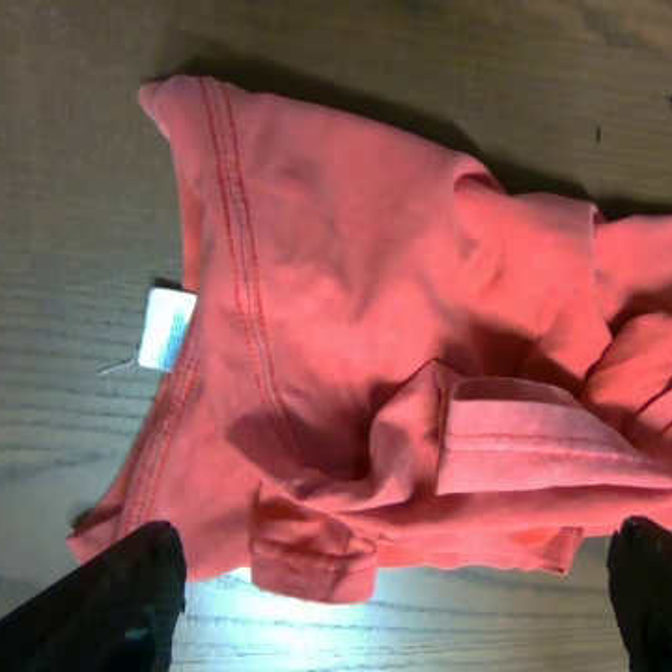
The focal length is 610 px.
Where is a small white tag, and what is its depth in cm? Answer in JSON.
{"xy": [172, 305], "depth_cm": 23.3}
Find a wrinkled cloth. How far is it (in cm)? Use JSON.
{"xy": [450, 422], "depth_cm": 21.9}
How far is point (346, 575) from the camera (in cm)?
24.1
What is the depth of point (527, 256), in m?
0.243
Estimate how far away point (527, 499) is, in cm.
24.1
